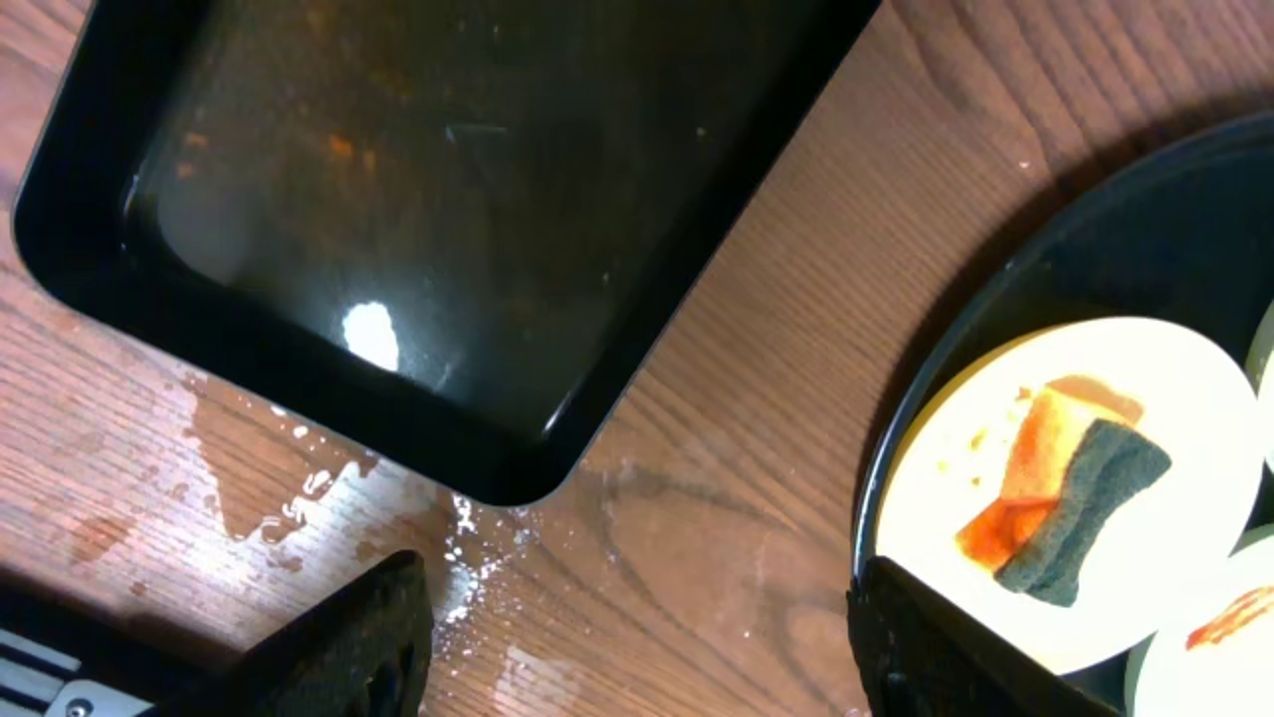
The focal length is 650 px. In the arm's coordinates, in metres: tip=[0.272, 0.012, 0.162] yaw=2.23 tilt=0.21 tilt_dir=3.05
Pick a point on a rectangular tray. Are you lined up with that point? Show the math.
Rectangular tray: at (419, 186)
Spot straight below the gripper: (579, 318)
Offset right in the image: about -0.057 m
Offset up in the image: about 0.051 m
Image right, in the arm's axes = (cos(yaw), sin(yaw)) = (cos(2.23), sin(2.23)) = (-0.612, 0.790)
Image up, in the arm's axes = (-sin(yaw), cos(yaw)) = (-0.790, -0.612)
Move = offset right * image right + offset up * image up = -0.057 * (-0.612, 0.790) + 0.051 * (-0.790, -0.612) = (-0.005, -0.076) m
Target = tip + move = (0.272, 0.012) + (-0.005, -0.076) = (0.267, -0.064) m
Distance to move = sqrt((-0.005)^2 + (-0.076)^2) = 0.076 m
Lined up (within 0.02 m)? 0.076 >= 0.02, so no
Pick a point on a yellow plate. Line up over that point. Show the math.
Yellow plate: at (1175, 528)
Spot straight below the gripper: (579, 318)
Offset right in the image: about 0.286 m
Offset up in the image: about -0.109 m
Image right, in the arm's axes = (cos(yaw), sin(yaw)) = (cos(2.23), sin(2.23)) = (-0.612, 0.790)
Image up, in the arm's axes = (-sin(yaw), cos(yaw)) = (-0.790, -0.612)
Move = offset right * image right + offset up * image up = 0.286 * (-0.612, 0.790) + (-0.109) * (-0.790, -0.612) = (-0.089, 0.293) m
Target = tip + move = (0.272, 0.012) + (-0.089, 0.293) = (0.183, 0.305) m
Distance to move = sqrt((-0.089)^2 + 0.293^2) = 0.306 m
Lined up before moving (within 0.02 m)? 0.306 >= 0.02, so no
